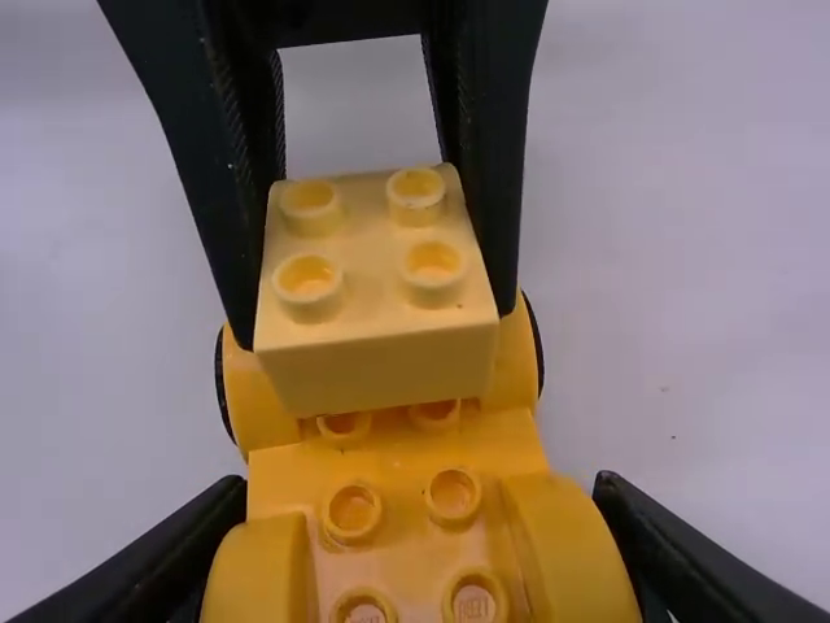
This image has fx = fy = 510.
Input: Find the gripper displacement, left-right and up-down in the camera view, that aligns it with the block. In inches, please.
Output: 0.3 inches to the left; 1.8 inches up
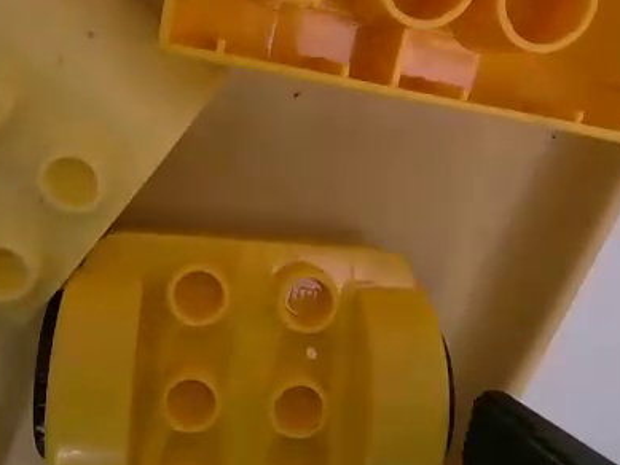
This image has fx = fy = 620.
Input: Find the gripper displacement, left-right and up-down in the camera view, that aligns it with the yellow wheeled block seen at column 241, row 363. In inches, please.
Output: 0.1 inches to the right; 0.5 inches up
